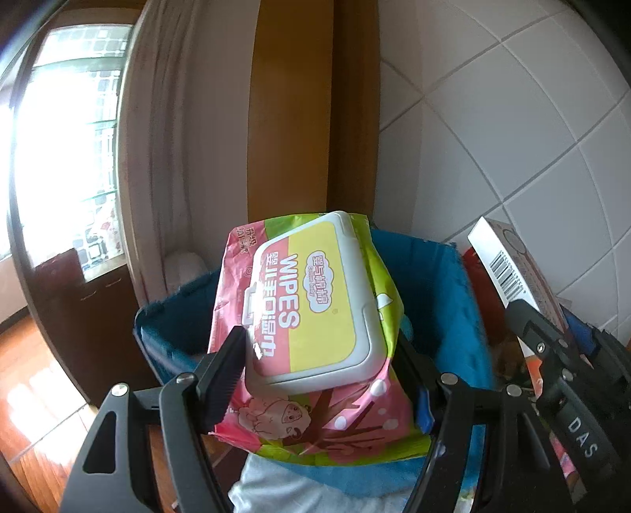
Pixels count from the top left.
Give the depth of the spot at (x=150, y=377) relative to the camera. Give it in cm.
112.6 centimetres

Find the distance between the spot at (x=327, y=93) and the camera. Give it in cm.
55.4 centimetres

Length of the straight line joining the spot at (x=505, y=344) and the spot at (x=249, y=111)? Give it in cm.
107.1 centimetres

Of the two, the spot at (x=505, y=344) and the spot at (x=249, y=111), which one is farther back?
the spot at (x=249, y=111)

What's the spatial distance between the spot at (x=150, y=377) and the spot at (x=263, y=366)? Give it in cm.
157.1 centimetres

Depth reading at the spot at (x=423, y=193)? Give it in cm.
68.8 centimetres

